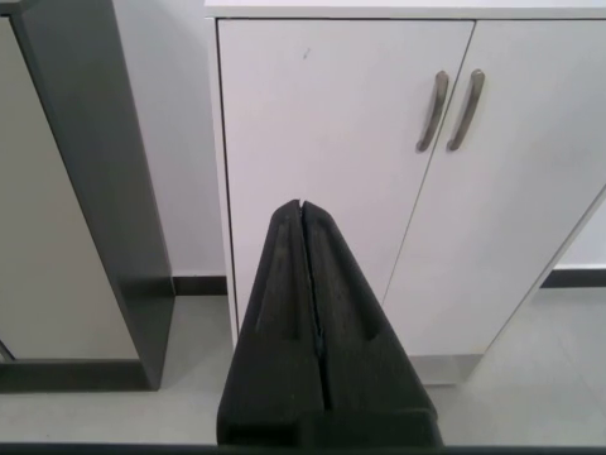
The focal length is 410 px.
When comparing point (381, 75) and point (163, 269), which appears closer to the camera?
point (381, 75)

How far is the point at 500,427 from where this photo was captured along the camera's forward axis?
1.006 meters

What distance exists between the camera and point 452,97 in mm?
518

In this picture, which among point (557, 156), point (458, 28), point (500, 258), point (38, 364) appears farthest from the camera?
point (38, 364)

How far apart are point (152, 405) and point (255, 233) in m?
0.565

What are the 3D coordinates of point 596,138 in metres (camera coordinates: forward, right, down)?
(0.585, 0.389, -0.118)

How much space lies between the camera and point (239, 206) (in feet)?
2.019

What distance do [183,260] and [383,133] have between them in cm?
72.0

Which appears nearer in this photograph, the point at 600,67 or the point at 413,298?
the point at 600,67

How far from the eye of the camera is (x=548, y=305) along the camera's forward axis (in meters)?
1.252

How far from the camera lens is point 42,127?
1.567 feet

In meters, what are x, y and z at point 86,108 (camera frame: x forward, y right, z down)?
(0.566, -0.309, -0.170)

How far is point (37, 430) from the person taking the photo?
2.846ft

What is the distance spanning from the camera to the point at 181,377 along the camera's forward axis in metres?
0.988

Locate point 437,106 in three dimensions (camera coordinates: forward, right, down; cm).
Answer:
(51.4, 16.0, -14.5)

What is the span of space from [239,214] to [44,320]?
0.449m

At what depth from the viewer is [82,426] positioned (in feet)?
2.897

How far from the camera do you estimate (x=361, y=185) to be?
59.9 centimetres

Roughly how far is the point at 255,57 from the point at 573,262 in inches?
47.93

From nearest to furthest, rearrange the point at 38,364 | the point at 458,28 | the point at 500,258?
the point at 458,28
the point at 500,258
the point at 38,364

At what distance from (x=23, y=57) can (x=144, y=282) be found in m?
0.529

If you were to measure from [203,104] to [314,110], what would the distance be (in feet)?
1.173
